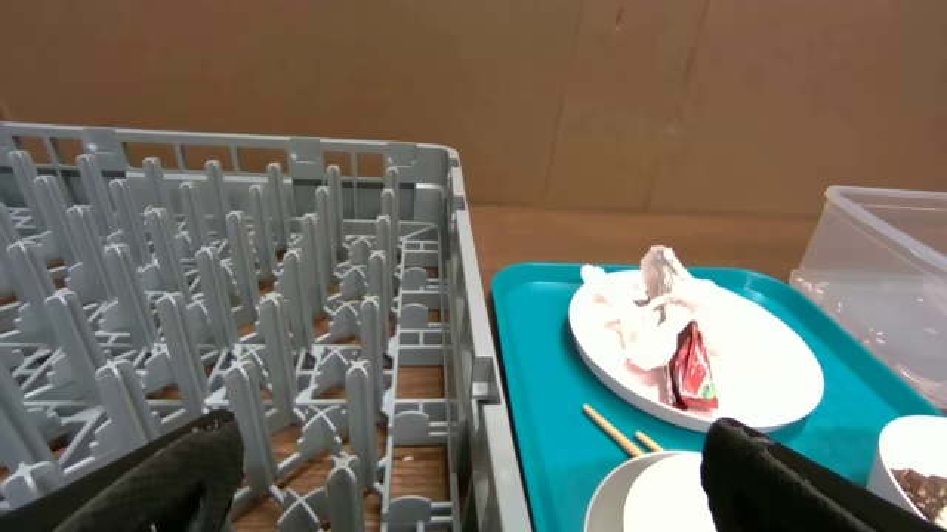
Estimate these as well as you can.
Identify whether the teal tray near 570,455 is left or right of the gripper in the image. Right
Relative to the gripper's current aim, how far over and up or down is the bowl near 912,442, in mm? Right: 256 mm, down: 143 mm
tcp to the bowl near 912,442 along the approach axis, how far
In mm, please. 135 mm
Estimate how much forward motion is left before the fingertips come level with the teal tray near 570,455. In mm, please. 142 mm
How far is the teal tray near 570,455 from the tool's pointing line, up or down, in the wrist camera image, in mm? Down: 160 mm
